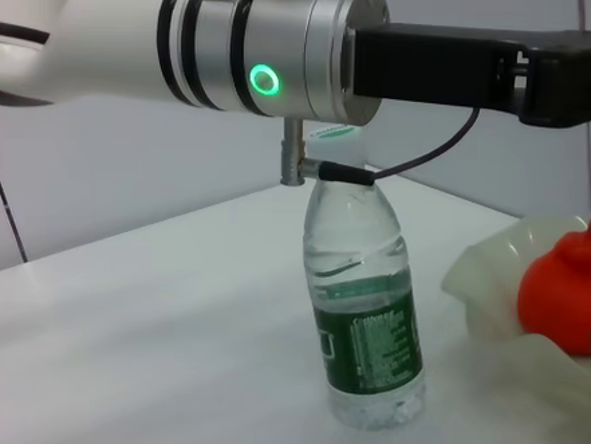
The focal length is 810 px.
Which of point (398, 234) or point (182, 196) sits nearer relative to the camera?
point (398, 234)

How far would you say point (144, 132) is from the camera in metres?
0.907

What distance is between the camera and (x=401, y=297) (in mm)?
451

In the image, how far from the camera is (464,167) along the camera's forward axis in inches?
31.84

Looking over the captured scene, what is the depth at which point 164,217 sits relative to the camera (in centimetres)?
94.7

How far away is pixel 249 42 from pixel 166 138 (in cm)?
58.2

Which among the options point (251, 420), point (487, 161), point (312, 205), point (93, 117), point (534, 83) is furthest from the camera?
point (93, 117)

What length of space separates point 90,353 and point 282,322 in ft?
0.495

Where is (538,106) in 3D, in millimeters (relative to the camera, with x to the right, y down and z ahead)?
(93, -44, 307)

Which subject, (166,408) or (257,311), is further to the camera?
(257,311)

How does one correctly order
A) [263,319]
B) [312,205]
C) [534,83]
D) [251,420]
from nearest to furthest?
[534,83] < [312,205] < [251,420] < [263,319]

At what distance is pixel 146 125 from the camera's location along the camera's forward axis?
906 millimetres

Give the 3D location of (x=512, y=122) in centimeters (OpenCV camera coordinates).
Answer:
(19.4, -8.9, 71.7)

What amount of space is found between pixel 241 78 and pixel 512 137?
1.398ft

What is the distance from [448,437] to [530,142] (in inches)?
13.13

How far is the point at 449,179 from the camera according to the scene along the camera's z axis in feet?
2.755

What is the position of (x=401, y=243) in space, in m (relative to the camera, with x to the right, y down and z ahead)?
(0.060, 0.012, 0.453)

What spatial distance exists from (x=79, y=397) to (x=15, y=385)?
0.066m

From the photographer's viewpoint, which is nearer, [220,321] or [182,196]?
[220,321]

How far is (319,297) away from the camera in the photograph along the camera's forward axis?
45.4cm

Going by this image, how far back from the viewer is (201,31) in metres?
0.357

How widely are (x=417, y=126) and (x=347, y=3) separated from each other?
54.0cm

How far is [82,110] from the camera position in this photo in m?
0.876
